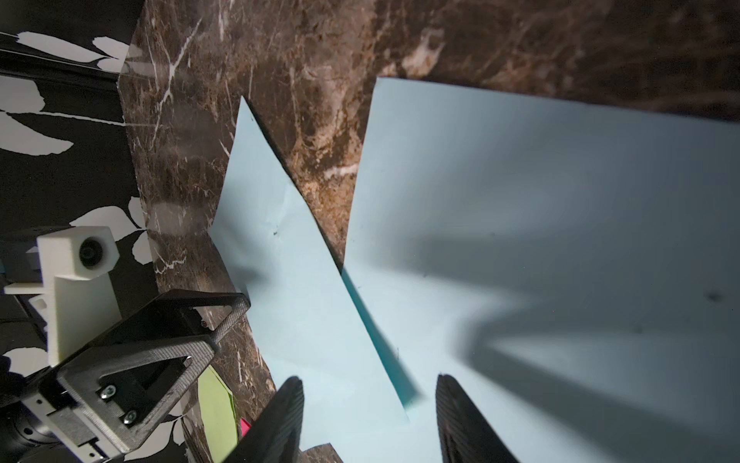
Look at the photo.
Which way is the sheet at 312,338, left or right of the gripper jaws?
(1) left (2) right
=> (1)
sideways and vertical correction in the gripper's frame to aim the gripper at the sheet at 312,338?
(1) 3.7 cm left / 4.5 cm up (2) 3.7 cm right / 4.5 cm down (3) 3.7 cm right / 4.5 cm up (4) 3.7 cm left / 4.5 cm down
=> (4)
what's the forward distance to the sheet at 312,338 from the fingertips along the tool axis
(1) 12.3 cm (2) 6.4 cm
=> (2)
